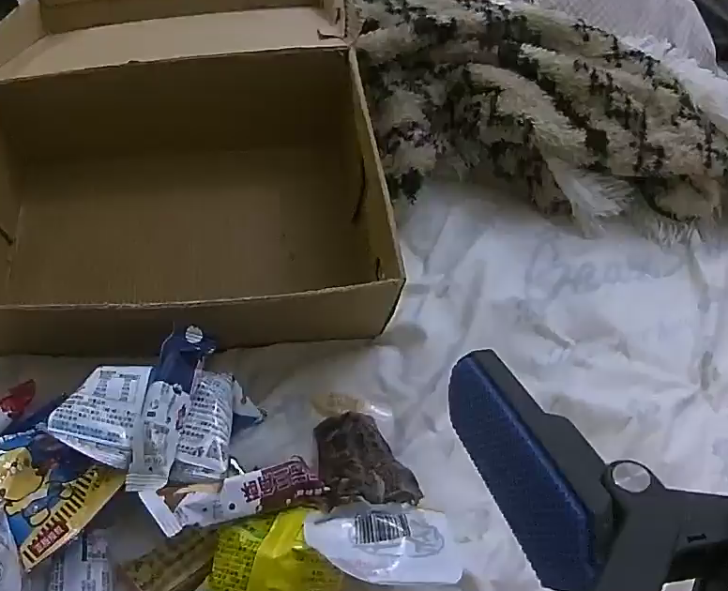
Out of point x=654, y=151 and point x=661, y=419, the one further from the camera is point x=654, y=151.
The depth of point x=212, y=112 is 16.3 inches.
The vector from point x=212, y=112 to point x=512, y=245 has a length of 9.9 inches.
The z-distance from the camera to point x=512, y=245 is 17.0 inches.
